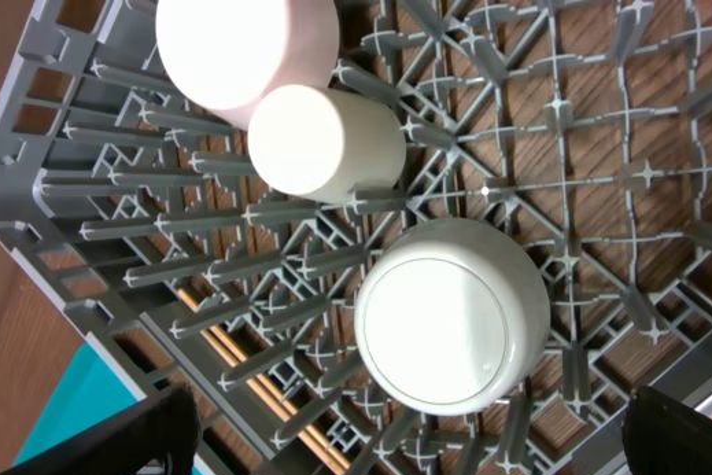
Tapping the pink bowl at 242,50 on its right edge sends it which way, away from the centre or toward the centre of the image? away from the centre
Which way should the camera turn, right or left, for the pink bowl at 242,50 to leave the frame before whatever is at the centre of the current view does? right
